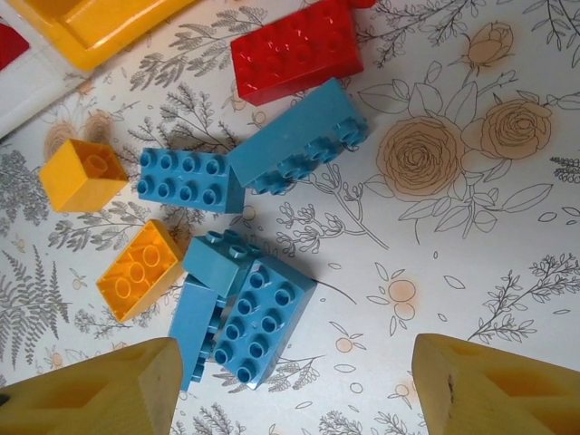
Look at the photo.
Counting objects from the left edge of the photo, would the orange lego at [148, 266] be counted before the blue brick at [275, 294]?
yes
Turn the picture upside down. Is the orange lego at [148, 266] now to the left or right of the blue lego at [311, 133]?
right
